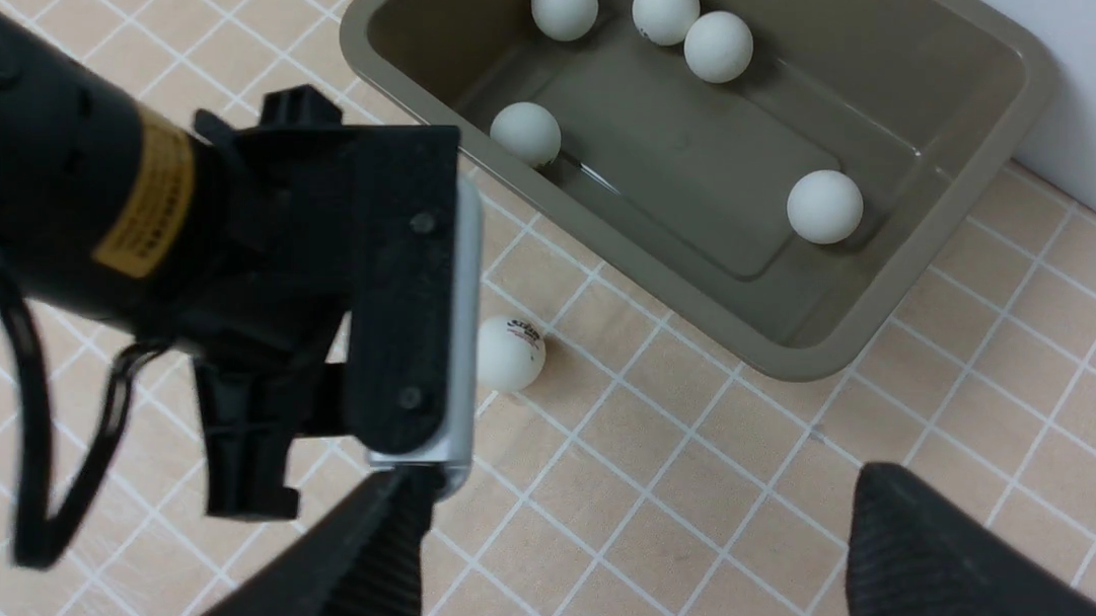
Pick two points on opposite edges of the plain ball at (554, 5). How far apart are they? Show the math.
Physical size ≈ 4.0 cm
Endpoints: (531, 5), (598, 5)
Size in the image = 598 − 531 = 67 px
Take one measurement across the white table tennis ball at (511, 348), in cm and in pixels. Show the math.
Physical size ≈ 3.8 cm
Endpoints: (510, 391), (512, 317)
Size in the image = √((512 − 510)² + (391 − 317)²) = 74 px
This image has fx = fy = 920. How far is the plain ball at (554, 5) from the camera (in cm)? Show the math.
Depth = focal length × physical size / size in the image = 920 × 4.0 / 67 = 54.9 cm
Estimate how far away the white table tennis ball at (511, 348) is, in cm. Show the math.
Depth = focal length × physical size / size in the image = 920 × 3.8 / 74 = 47.2 cm
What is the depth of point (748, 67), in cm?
56.6
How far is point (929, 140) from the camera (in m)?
0.535
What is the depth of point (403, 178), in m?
0.243
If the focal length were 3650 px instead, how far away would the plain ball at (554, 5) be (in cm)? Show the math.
Depth = focal length × physical size / size in the image = 3650 × 4.0 / 67 = 217.9 cm
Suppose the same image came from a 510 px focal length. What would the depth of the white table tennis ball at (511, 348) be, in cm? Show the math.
Depth = focal length × physical size / size in the image = 510 × 3.8 / 74 = 26.2 cm
